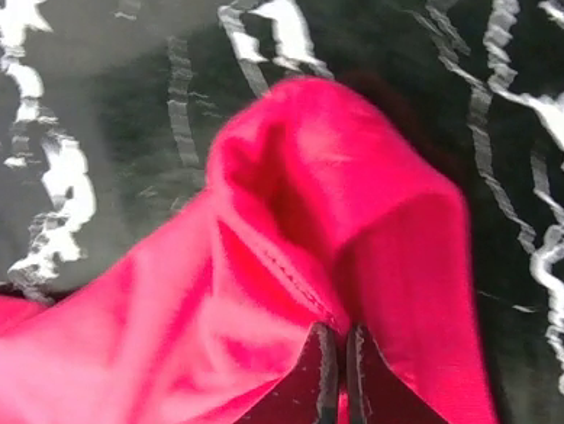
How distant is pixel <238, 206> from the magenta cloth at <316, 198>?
0.7 inches.
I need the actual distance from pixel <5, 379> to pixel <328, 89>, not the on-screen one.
6.5 inches.
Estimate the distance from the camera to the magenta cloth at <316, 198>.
5.4 inches.
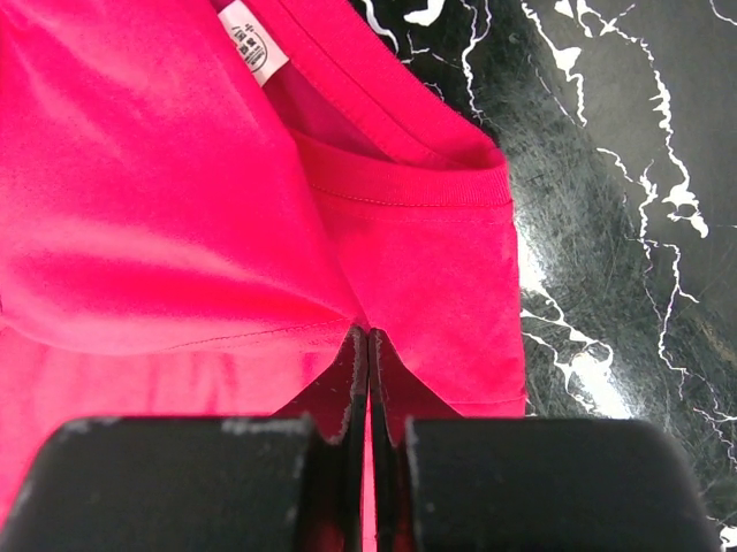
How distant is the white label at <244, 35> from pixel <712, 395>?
10.2 inches.
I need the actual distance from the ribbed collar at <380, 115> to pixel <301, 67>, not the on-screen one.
1.3 inches.
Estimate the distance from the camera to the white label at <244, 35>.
6.1 inches.
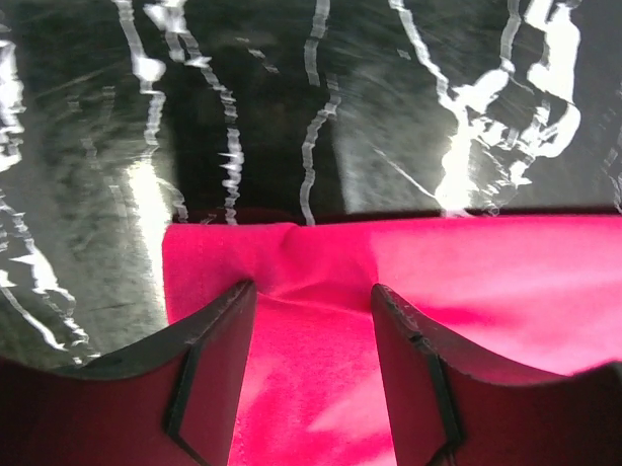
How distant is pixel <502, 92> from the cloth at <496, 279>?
2.8 inches.
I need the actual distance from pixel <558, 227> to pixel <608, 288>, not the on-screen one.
1.6 inches.
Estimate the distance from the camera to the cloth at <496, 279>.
6.2 inches.
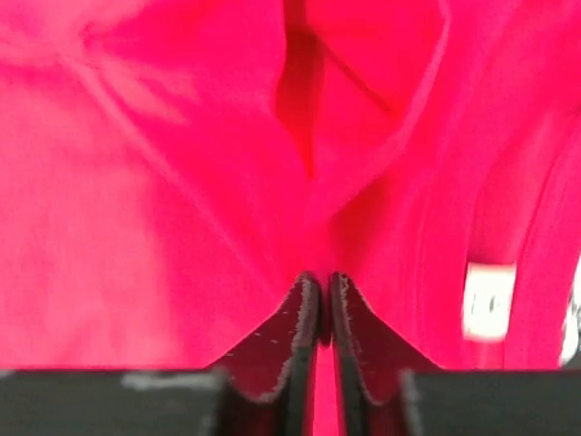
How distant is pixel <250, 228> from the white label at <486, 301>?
3.9 inches.
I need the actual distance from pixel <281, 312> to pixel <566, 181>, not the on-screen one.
5.9 inches.
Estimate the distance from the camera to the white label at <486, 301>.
7.8 inches.
